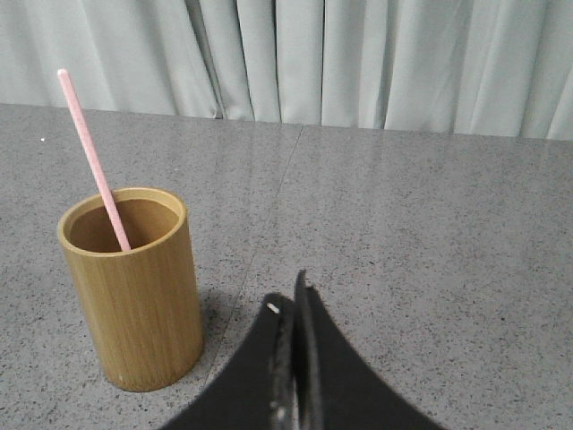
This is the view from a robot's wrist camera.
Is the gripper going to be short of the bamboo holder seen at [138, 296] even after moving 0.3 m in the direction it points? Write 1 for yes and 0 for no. 0
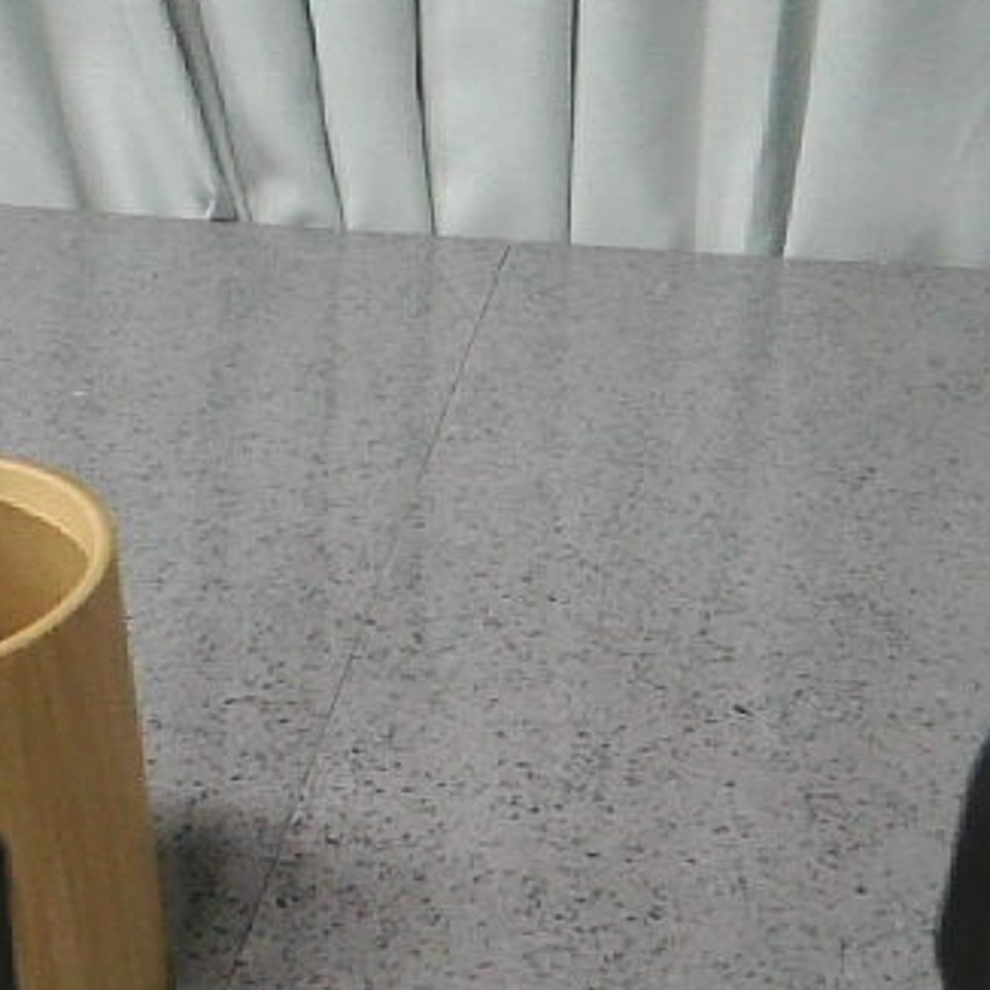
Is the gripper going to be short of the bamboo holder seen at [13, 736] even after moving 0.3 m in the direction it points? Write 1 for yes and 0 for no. 0
